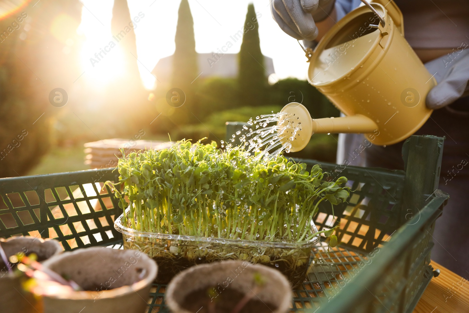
longest side of the clear plastic container: 174 mm
the clear plastic container depth: 310 mm
required jaw opening for the watering can spout: 42 mm
Euclidean distance the watering can spout located at x=308, y=125 to the clear plastic container located at x=217, y=250: 149 mm
